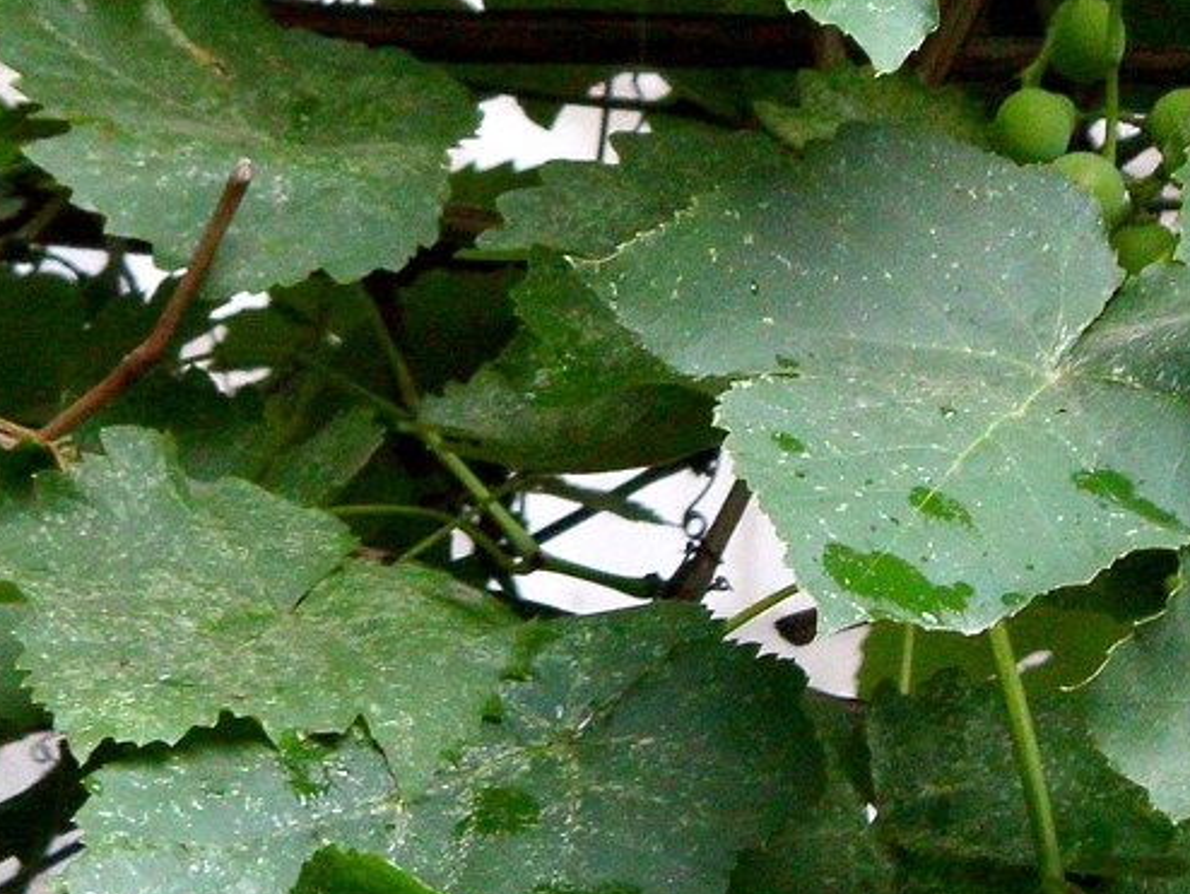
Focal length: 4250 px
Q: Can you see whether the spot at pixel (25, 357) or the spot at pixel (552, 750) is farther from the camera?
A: the spot at pixel (25, 357)
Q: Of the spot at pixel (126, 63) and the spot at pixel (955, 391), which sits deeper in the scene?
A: the spot at pixel (126, 63)
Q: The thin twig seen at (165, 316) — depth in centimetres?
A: around 69.2 cm
